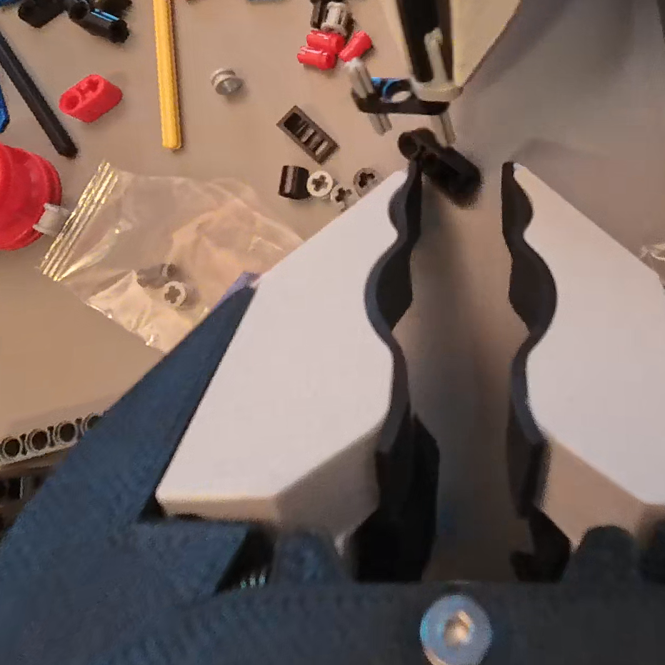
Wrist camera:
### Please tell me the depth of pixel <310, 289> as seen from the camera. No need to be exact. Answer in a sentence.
That's 10 cm.

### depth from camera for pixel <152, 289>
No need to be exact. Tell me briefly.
Somewhere near 18 cm.

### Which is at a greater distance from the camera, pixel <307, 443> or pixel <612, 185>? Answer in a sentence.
My answer is pixel <612, 185>.

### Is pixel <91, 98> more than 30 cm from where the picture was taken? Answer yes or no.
no

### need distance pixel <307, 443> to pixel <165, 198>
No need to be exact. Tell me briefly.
Just about 12 cm.

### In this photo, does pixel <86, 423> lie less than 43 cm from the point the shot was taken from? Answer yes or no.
yes

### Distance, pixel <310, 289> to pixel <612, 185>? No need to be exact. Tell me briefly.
Straight line: 9 cm.

